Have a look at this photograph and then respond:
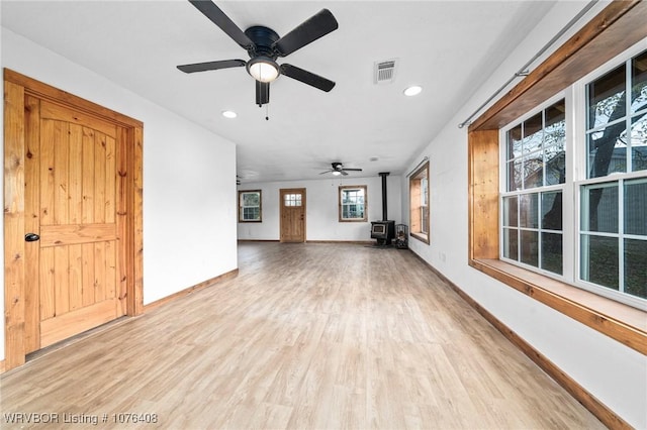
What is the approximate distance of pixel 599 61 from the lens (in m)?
1.36

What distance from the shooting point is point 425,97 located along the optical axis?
2.60 metres

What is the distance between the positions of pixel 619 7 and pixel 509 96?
811 mm

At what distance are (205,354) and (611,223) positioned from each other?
287 centimetres

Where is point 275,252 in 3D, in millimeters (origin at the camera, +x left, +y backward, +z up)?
(1396, -6680, -1102)

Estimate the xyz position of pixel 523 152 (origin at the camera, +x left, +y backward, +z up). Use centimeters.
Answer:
(-189, -218, 59)

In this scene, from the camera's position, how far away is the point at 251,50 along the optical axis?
166 cm

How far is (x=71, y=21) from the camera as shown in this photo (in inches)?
62.2

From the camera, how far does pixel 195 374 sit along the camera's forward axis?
1.57m

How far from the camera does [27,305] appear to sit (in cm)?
173

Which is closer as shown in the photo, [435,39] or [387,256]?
[435,39]

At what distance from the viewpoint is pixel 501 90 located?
77.9 inches

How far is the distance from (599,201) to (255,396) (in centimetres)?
245

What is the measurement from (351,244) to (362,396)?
6.72 m

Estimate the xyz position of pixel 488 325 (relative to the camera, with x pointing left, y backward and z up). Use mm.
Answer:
(-1575, -2189, -1055)

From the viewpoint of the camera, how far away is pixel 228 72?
2.13 m

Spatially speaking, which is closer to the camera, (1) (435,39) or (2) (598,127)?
(2) (598,127)

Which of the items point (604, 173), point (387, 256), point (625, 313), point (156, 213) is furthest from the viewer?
point (387, 256)

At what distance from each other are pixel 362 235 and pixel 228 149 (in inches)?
220

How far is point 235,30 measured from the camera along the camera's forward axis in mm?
1419

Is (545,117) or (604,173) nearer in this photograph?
(604,173)

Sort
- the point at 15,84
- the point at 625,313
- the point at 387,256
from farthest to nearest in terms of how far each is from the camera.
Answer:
the point at 387,256, the point at 15,84, the point at 625,313

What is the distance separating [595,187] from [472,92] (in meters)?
1.54
